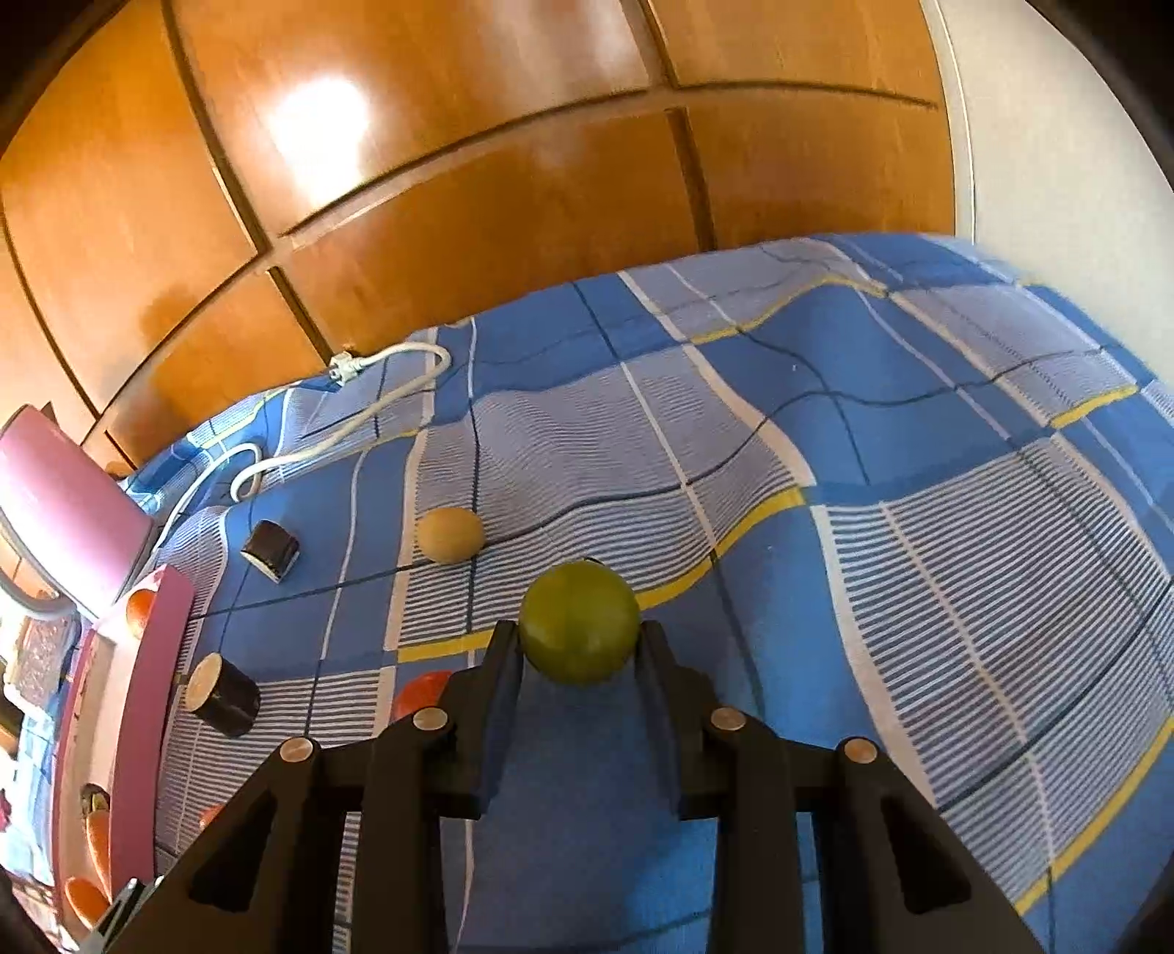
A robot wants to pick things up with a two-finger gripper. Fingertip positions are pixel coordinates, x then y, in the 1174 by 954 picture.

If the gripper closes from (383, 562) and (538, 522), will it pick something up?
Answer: Yes

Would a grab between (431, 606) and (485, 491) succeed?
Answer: Yes

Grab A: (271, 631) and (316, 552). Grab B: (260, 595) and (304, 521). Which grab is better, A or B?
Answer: B

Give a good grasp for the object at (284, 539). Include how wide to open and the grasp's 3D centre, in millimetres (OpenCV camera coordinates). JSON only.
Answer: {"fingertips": [[255, 610], [303, 511]], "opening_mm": 69, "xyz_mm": [-170, 27, 216]}

